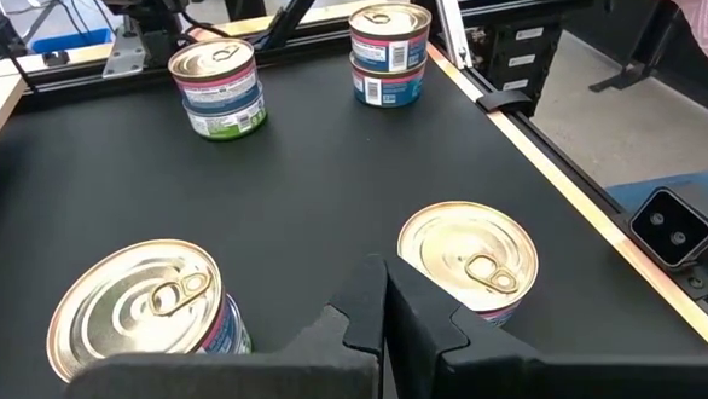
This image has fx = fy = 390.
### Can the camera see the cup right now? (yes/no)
no

